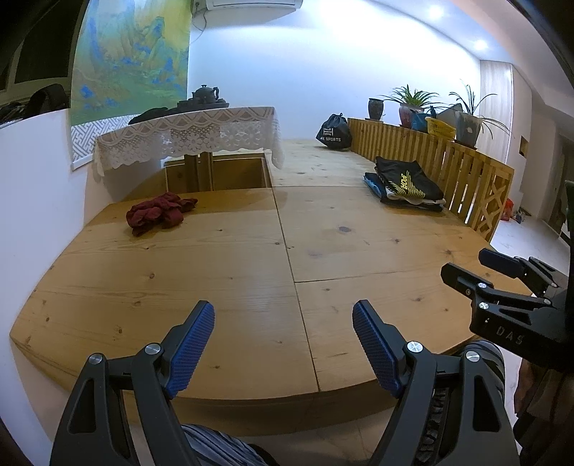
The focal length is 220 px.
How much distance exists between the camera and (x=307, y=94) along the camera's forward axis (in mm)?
1618

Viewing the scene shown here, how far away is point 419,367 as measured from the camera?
6.1cm

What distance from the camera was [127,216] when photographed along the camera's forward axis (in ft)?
1.658

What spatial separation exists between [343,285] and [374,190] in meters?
0.530

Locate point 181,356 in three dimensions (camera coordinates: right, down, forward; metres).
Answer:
(-0.041, 0.046, 0.074)

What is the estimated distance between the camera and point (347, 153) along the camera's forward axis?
1415 mm

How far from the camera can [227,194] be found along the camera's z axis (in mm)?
710

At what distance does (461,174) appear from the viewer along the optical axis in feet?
1.973

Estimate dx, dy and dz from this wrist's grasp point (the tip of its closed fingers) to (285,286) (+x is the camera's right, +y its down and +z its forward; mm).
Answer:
(4, 40, 236)

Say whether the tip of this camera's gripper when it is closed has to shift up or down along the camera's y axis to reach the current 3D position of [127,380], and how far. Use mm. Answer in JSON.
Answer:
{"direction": "down", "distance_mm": 19}

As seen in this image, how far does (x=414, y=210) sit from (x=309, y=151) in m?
0.927

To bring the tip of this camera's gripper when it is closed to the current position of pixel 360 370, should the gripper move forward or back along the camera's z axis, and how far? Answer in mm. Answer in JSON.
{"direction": "forward", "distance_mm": 106}

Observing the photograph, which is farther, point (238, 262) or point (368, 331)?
point (238, 262)

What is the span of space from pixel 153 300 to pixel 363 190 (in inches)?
29.61

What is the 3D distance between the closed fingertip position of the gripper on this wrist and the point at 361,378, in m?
0.192

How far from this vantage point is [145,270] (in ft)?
1.262

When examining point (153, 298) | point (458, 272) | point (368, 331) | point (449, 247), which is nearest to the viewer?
point (368, 331)

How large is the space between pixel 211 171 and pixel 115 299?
0.847m

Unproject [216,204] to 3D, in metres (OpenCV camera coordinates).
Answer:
(-0.200, -0.115, 0.642)

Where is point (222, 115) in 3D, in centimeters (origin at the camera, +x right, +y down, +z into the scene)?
(-18.9, -40.2, 59.8)

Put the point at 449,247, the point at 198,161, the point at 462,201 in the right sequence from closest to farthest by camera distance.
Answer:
the point at 449,247 → the point at 462,201 → the point at 198,161

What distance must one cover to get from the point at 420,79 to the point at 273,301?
261.3cm

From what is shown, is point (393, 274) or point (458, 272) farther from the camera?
point (393, 274)

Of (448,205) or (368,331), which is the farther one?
(448,205)

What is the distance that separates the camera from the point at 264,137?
660mm

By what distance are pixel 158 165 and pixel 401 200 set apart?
131.5 cm

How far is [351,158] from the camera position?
125.0 centimetres
